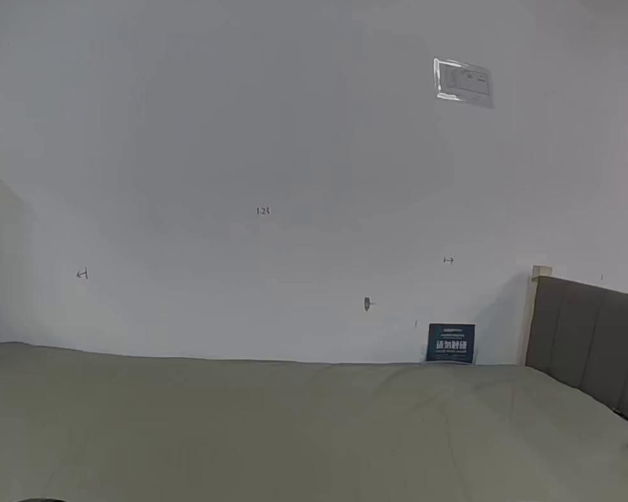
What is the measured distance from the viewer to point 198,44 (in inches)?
42.86

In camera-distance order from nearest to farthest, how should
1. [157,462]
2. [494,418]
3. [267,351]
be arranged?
1. [157,462]
2. [494,418]
3. [267,351]

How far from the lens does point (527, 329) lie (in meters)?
1.115

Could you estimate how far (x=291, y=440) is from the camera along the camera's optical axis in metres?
0.588

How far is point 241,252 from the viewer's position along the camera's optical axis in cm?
111.6

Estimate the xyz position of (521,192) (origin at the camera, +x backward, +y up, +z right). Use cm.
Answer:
(-116.7, 23.7, 73.1)

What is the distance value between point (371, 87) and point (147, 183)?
78.3 cm

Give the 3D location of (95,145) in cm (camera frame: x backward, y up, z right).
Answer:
(-107.7, 39.5, -72.9)

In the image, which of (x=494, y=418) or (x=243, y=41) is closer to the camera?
(x=494, y=418)

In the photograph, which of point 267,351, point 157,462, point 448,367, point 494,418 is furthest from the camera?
point 267,351

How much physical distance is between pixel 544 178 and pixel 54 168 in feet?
5.739

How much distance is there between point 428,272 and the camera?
115.5 cm

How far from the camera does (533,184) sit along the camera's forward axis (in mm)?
1170

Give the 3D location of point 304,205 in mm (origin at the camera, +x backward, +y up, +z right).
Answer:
(-1127, 144, -28)

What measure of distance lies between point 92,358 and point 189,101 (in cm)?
88.3

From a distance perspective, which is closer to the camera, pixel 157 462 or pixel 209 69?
pixel 157 462

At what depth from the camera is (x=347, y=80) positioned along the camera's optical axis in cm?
112.5

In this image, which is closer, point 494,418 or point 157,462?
point 157,462

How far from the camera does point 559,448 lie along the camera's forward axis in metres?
0.522

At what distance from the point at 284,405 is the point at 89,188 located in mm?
964

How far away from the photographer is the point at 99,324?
1.089 m

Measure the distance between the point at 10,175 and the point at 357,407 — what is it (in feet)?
4.760

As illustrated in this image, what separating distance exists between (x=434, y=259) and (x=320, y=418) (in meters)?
0.681
